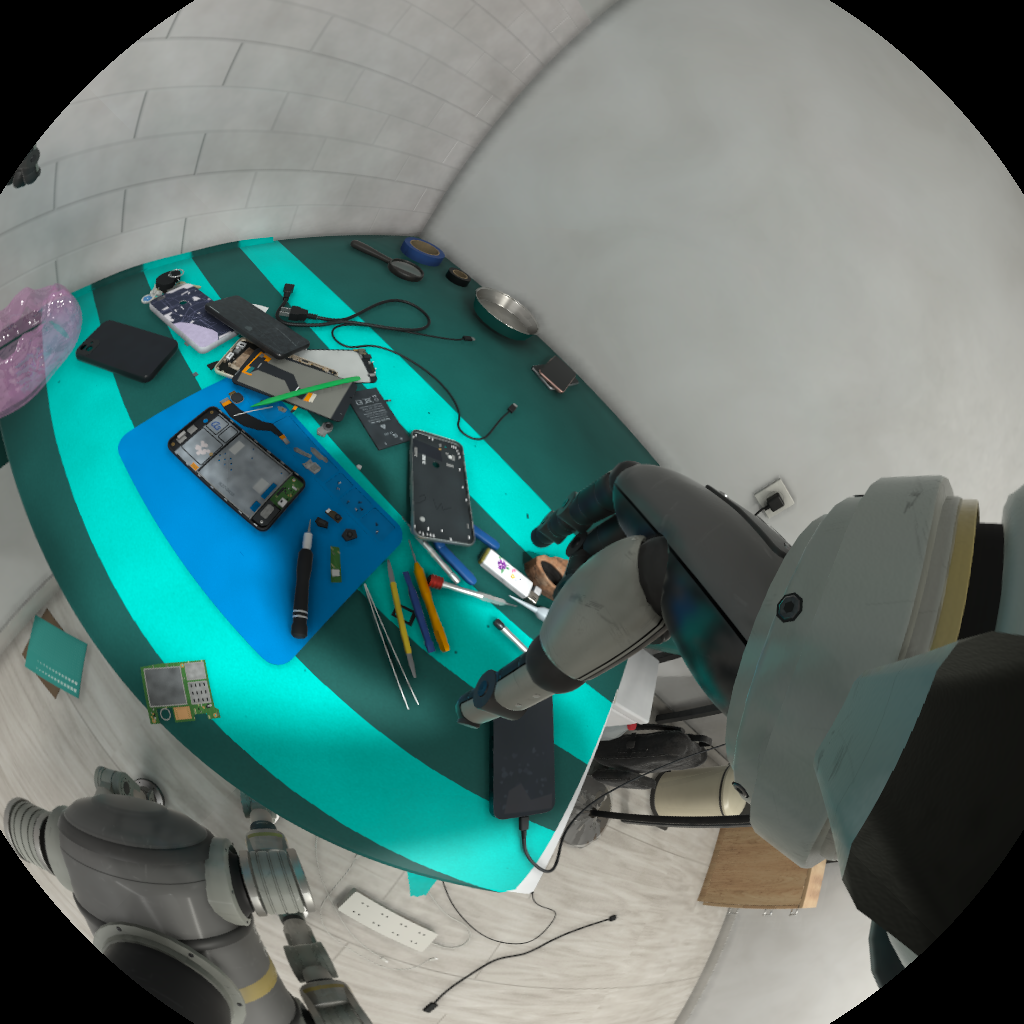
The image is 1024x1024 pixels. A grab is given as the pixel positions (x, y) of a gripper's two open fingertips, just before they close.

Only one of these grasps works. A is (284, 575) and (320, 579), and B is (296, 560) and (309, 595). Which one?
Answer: A

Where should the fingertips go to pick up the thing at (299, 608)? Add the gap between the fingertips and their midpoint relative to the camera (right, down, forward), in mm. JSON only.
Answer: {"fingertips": [[283, 580], [319, 586]], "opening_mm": 34, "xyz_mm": [-185, 63, 279]}

